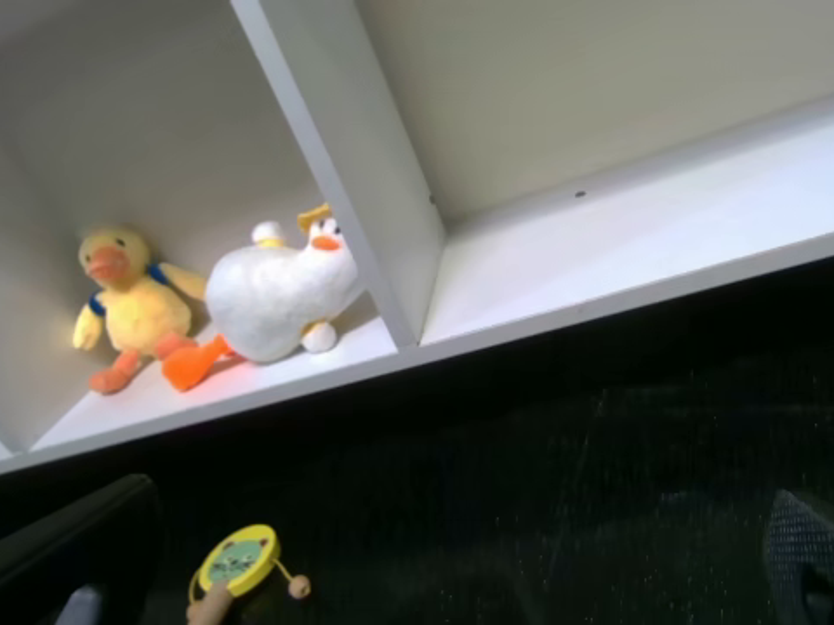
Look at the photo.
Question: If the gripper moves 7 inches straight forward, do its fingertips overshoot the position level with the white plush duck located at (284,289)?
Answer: no

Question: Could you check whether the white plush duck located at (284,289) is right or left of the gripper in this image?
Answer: left

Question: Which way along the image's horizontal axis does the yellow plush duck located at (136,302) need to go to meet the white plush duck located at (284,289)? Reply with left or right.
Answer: right

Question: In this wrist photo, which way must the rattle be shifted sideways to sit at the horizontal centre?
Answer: right

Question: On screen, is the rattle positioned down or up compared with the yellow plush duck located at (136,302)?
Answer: down

